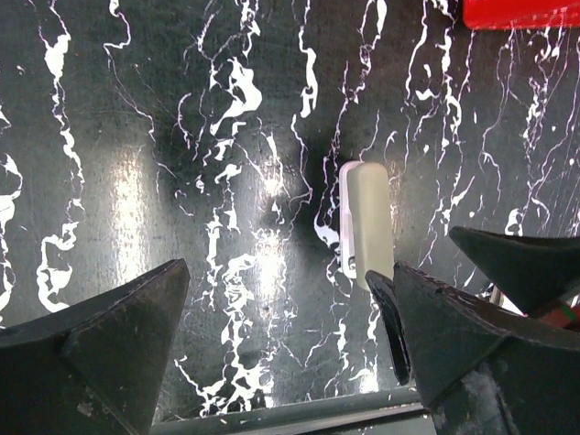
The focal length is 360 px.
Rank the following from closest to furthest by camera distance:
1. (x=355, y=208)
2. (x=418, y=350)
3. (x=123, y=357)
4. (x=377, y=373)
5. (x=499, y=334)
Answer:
(x=499, y=334), (x=123, y=357), (x=418, y=350), (x=355, y=208), (x=377, y=373)

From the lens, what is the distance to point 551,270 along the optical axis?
8.41 inches

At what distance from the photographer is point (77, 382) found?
7.4 centimetres

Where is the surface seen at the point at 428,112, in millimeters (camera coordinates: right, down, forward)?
(125, -95, 321)

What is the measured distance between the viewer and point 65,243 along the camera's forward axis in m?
0.26

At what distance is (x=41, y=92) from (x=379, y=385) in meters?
0.40

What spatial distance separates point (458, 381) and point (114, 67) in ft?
0.89

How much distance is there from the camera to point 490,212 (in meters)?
0.37

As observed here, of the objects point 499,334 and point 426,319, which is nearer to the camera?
point 499,334

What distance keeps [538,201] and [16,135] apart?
477 mm

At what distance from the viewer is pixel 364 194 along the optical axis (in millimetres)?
278

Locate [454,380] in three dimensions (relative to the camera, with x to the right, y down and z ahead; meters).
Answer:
(0.043, 0.043, 0.092)

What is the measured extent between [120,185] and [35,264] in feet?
0.28

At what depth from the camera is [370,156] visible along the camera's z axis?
31.5 cm

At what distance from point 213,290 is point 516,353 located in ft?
0.86

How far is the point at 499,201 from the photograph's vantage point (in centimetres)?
36.8

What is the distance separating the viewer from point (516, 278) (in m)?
0.24

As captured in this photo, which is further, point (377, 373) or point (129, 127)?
point (377, 373)

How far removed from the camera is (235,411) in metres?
0.34

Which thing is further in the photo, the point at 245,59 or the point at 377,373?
the point at 377,373

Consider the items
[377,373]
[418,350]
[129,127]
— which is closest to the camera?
[418,350]

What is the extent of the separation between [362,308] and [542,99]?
27.7cm

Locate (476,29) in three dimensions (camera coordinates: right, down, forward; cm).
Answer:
(16.8, -16.8, 31.7)
